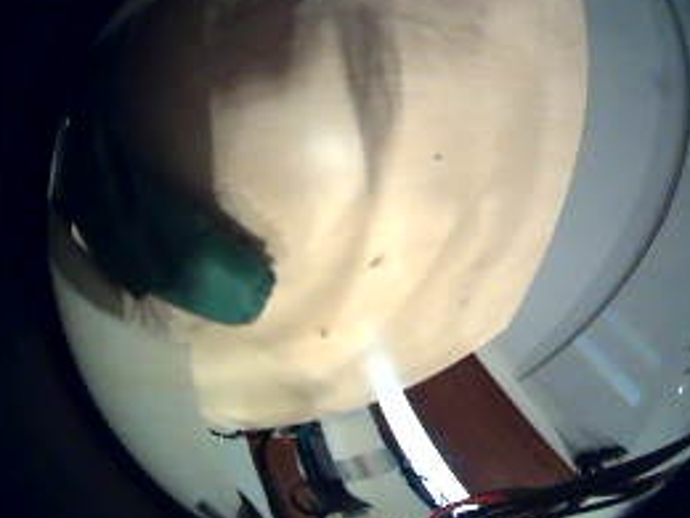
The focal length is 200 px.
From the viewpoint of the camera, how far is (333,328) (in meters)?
0.123

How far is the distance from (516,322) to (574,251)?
0.581 m

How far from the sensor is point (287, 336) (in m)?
0.119

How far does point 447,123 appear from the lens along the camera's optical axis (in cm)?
5.8

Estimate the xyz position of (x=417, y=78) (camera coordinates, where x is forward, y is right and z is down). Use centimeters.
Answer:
(4.7, 2.1, -6.1)

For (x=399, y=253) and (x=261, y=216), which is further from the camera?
(x=399, y=253)

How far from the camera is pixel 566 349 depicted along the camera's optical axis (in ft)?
1.659

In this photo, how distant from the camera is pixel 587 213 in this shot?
29.5cm

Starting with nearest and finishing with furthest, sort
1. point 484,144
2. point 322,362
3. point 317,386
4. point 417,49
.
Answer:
point 417,49, point 484,144, point 322,362, point 317,386

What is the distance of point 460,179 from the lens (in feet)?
0.247

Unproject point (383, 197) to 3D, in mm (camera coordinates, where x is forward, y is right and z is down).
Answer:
(75, 15, -24)

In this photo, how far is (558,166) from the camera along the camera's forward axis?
0.080 metres

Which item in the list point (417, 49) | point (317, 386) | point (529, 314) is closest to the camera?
point (417, 49)

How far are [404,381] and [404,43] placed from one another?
32.1 cm

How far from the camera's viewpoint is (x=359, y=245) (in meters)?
0.088

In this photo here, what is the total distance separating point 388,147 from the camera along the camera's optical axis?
0.205ft

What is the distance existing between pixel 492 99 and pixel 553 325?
1062 mm

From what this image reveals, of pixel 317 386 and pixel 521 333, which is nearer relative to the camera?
pixel 317 386

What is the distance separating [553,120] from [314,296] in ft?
0.582

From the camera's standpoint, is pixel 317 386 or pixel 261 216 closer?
pixel 261 216

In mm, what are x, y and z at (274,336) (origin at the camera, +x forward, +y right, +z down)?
(117, -42, 45)

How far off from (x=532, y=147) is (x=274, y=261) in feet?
0.491

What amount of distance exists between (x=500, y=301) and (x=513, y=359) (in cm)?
124.3
